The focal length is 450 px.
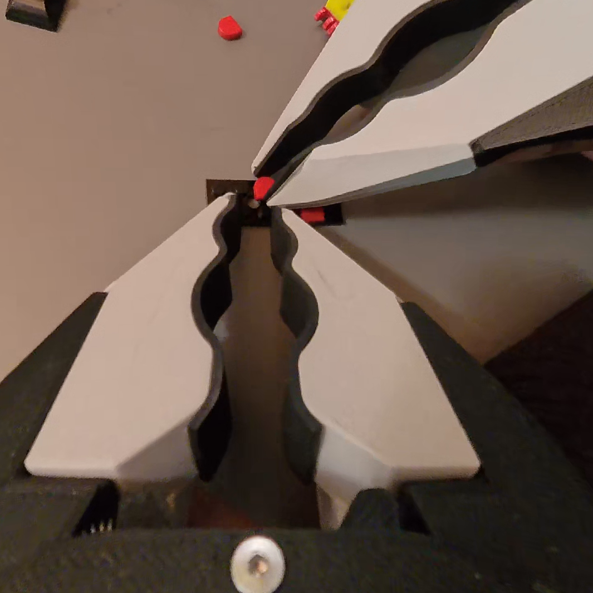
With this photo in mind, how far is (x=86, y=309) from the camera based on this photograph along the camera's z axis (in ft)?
0.29

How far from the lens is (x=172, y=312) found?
91 millimetres

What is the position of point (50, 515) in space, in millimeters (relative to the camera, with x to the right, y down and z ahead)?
(-33, 28, 59)

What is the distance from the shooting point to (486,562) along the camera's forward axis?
0.06 m

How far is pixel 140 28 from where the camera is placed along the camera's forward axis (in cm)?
15.3

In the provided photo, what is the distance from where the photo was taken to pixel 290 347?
0.495 feet

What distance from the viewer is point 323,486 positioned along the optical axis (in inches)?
3.16

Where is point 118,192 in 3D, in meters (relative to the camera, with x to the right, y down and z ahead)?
(-0.060, -0.035, 0.142)

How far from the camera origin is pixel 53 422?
0.227ft

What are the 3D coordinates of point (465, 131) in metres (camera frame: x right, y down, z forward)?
(0.041, -0.042, 0.113)

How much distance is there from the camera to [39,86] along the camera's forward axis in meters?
0.14

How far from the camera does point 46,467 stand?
0.06 metres
